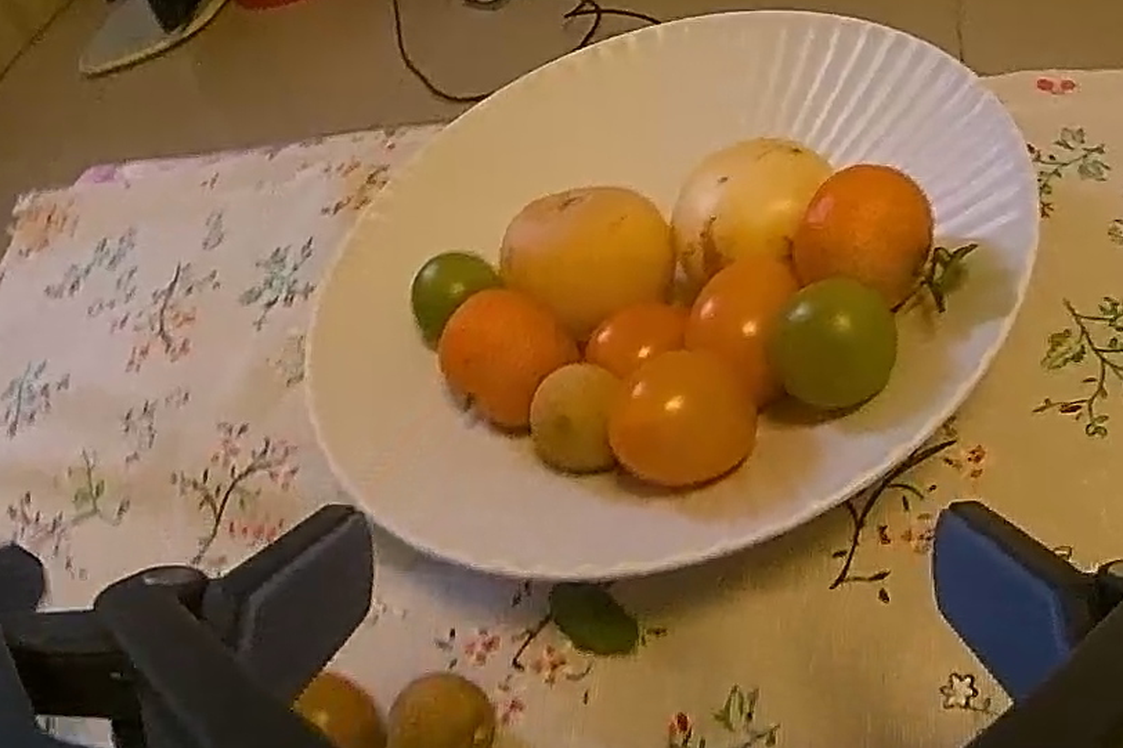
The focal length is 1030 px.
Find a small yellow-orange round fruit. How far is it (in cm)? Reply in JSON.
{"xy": [679, 429], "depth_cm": 22.3}
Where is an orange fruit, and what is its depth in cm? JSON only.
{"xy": [504, 342], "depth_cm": 26.0}
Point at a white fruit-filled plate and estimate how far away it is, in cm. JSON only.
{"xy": [634, 111], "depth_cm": 34.5}
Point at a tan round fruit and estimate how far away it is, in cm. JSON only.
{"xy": [588, 255], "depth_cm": 27.9}
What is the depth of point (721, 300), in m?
0.254
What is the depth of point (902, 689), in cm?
21.5
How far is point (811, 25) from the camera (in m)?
0.327
